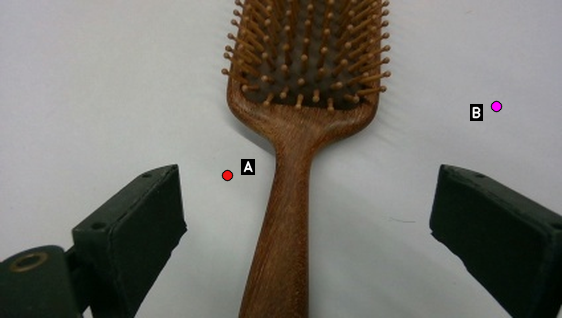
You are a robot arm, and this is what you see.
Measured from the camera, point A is 157 mm away.
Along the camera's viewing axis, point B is 165 mm out.
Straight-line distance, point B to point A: 159 mm.
